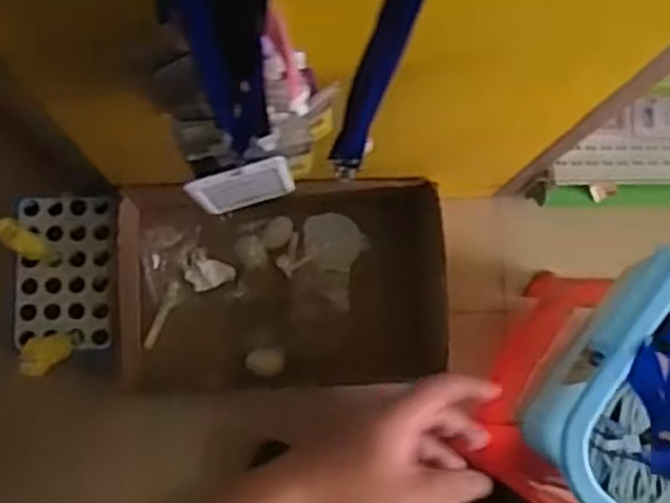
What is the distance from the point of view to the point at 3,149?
1868 millimetres

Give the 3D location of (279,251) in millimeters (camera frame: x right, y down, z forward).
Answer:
(-96, 0, 1381)

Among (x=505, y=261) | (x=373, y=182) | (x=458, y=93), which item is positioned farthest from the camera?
(x=505, y=261)

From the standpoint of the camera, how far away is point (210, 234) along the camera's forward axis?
1.37 meters

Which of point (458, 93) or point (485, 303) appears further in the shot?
point (485, 303)

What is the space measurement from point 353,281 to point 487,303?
0.25 metres

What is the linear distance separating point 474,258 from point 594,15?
50.4cm

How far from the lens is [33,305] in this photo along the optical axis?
124.2 centimetres

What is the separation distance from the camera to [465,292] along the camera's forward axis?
4.695 feet

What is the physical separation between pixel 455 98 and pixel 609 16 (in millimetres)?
235

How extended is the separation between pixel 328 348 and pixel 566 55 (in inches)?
23.90

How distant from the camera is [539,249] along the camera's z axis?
140.8cm

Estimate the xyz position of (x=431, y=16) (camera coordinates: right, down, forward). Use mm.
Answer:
(129, -313, 1068)

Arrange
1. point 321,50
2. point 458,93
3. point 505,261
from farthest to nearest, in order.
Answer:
point 505,261, point 458,93, point 321,50

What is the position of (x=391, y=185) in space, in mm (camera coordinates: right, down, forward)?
(91, -106, 1280)

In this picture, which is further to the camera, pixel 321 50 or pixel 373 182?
pixel 373 182

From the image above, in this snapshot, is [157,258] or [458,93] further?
[157,258]

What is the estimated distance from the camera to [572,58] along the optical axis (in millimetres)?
1081

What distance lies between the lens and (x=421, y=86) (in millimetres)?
1151

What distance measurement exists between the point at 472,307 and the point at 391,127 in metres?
0.41

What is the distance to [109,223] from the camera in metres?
1.28

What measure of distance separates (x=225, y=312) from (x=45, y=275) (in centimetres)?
29.9

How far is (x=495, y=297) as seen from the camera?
4.720 feet
